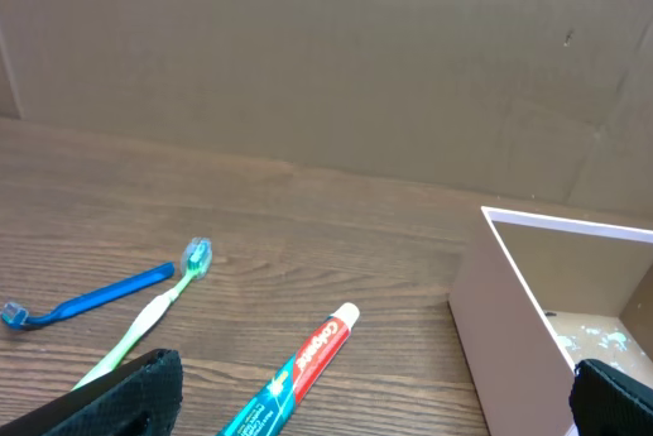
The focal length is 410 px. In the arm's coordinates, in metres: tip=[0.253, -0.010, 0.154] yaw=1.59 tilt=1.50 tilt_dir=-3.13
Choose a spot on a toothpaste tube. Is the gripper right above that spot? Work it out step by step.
Toothpaste tube: pixel (249, 435)
Where the gripper would land: below the picture
Error right in the picture: about -0.043 m
Error up in the picture: about 0.079 m
Picture right, in the arm's axes = (cos(yaw), sin(yaw)) = (cos(1.59), sin(1.59)) = (-0.019, 1.000)
Picture up, in the arm's axes = (-sin(yaw), cos(yaw)) = (-1.000, -0.019)
Move = error right * picture right + error up * picture up = -0.043 * (-0.019, 1.000) + 0.079 * (-1.000, -0.019) = (-0.078, -0.045) m
Goal = tip + move = (0.253, -0.010) + (-0.078, -0.045) = (0.175, -0.055) m
Distance to move = sqrt((-0.078)^2 + (-0.045)^2) = 0.090 m
Lined up (within 0.02 m)? 0.090 >= 0.02, so no
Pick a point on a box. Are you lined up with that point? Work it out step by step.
Box: pixel (577, 290)
Where the gripper would land: below the picture
Error right in the picture: about 0.223 m
Error up in the picture: about 0.245 m
Picture right, in the arm's axes = (cos(yaw), sin(yaw)) = (cos(1.59), sin(1.59)) = (-0.019, 1.000)
Picture up, in the arm's axes = (-sin(yaw), cos(yaw)) = (-1.000, -0.019)
Move = error right * picture right + error up * picture up = 0.223 * (-0.019, 1.000) + 0.245 * (-1.000, -0.019) = (-0.249, 0.218) m
Goal = tip + move = (0.253, -0.010) + (-0.249, 0.218) = (0.004, 0.208) m
Distance to move = sqrt((-0.249)^2 + 0.218^2) = 0.331 m
Lined up (within 0.02 m)? 0.331 >= 0.02, so no
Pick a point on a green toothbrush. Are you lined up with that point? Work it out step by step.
Green toothbrush: pixel (195, 263)
Where the gripper would land: below the picture
Error right in the picture: about -0.127 m
Error up in the picture: about 0.219 m
Picture right, in the arm's axes = (cos(yaw), sin(yaw)) = (cos(1.59), sin(1.59)) = (-0.019, 1.000)
Picture up, in the arm's axes = (-sin(yaw), cos(yaw)) = (-1.000, -0.019)
Move = error right * picture right + error up * picture up = -0.127 * (-0.019, 1.000) + 0.219 * (-1.000, -0.019) = (-0.217, -0.131) m
Goal = tip + move = (0.253, -0.010) + (-0.217, -0.131) = (0.036, -0.141) m
Distance to move = sqrt((-0.217)^2 + (-0.131)^2) = 0.253 m
Lined up (within 0.02 m)? 0.253 >= 0.02, so no
